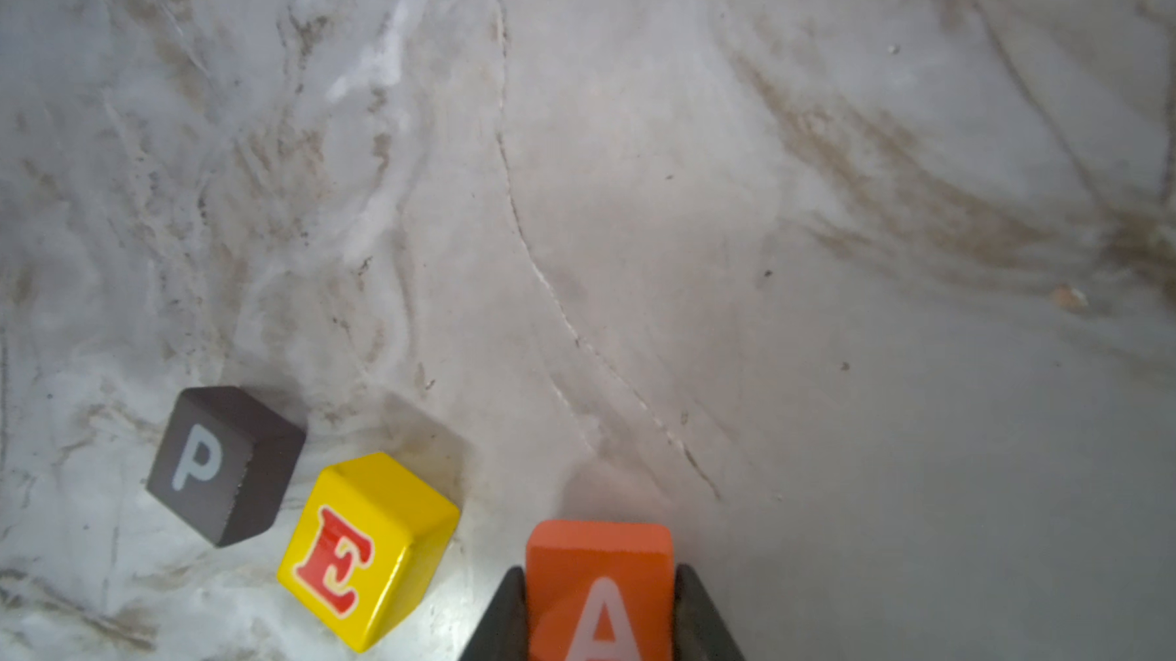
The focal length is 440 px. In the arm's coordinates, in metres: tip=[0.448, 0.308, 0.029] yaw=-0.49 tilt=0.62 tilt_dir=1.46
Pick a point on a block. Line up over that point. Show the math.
Block: pixel (600, 618)
Going straight down, the gripper lands at: (602, 589)
Offset right in the image ≈ 0.002 m
Offset up in the image ≈ -0.001 m
Image right, in the arm's axes = (cos(yaw), sin(yaw)) = (cos(-0.49), sin(-0.49)) = (0.882, -0.471)
Image up, in the arm's axes = (-sin(yaw), cos(yaw)) = (0.471, 0.882)
Move = offset right × image right + offset up × image up = 0.002 × (0.882, -0.471) + (-0.001) × (0.471, 0.882) = (0.001, -0.002) m
Target = tip + move = (0.448, 0.308) + (0.001, -0.002) = (0.449, 0.306) m
Length of the move = √(0.001² + (-0.002)²) = 0.002 m
Already lined up (within 0.02 m)? 0.002 < 0.02, so yes
